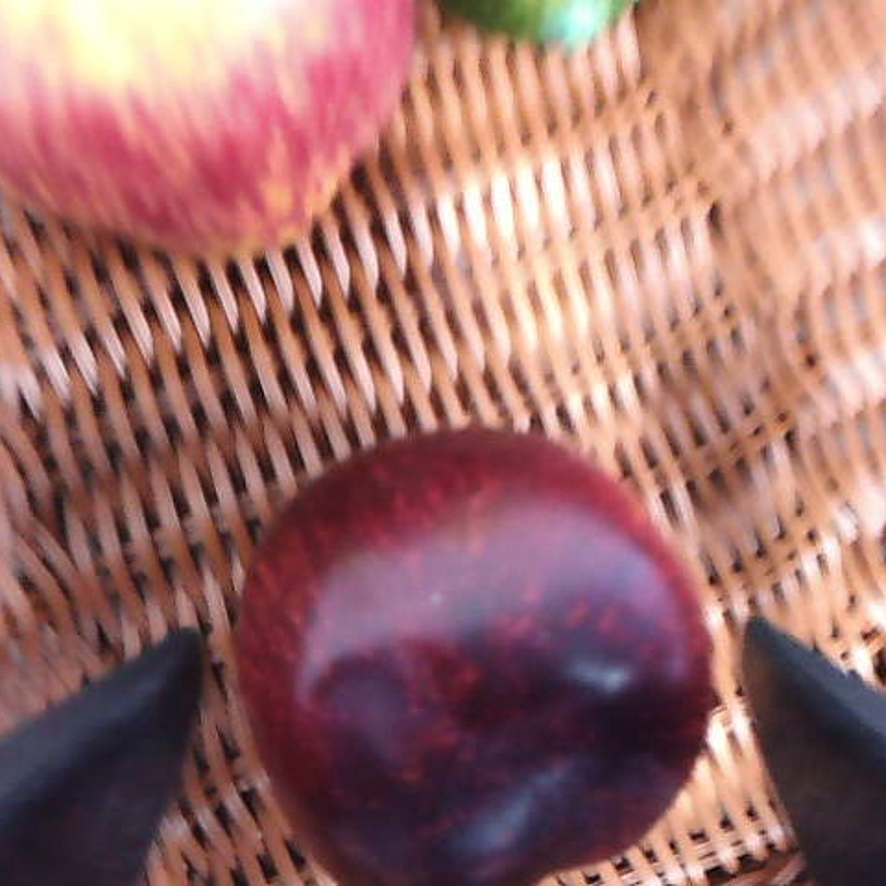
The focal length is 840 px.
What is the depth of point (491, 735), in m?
0.092
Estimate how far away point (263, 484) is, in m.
0.150
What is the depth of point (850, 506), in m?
0.152
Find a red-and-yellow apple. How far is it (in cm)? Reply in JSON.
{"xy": [146, 111], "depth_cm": 9.5}
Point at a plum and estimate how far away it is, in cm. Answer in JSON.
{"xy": [477, 656], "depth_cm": 9.2}
